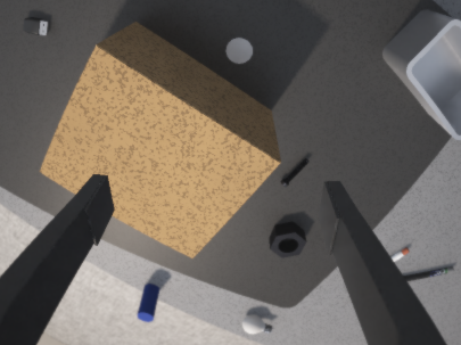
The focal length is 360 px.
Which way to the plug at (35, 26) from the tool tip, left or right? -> Left
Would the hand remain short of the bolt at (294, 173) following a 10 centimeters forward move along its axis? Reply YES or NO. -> YES
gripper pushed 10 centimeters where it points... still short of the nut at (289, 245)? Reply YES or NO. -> YES
